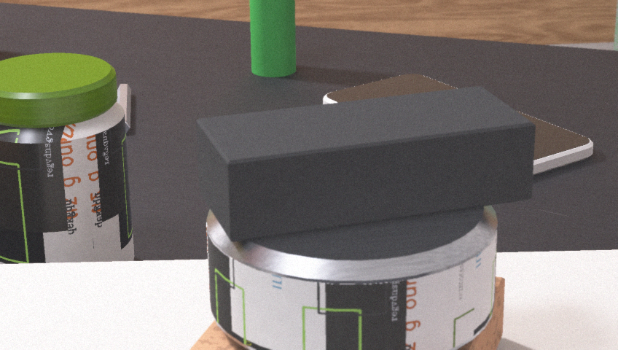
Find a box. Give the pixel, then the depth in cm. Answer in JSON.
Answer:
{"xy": [363, 161], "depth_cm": 37.2}

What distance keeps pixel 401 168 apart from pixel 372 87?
44.3 centimetres

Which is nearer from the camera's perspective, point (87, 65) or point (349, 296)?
point (349, 296)

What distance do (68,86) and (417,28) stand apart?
280.5cm

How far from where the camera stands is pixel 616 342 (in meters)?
0.431

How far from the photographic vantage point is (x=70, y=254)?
1.860 ft

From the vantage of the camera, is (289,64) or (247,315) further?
(289,64)

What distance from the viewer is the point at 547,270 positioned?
1.574 ft

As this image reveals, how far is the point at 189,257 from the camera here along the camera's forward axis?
0.617 metres

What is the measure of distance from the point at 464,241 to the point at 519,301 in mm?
95

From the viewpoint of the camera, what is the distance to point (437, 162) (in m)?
0.380

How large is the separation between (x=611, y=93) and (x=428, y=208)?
0.471m

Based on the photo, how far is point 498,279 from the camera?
425 millimetres

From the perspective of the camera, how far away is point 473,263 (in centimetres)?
37.1

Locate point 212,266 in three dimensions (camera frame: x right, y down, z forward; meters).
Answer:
(-0.028, 0.026, 0.387)

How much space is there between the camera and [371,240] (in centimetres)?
37.0

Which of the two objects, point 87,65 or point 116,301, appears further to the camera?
point 87,65

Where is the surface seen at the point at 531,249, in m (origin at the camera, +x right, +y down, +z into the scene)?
(0.103, 0.034, 0.622)
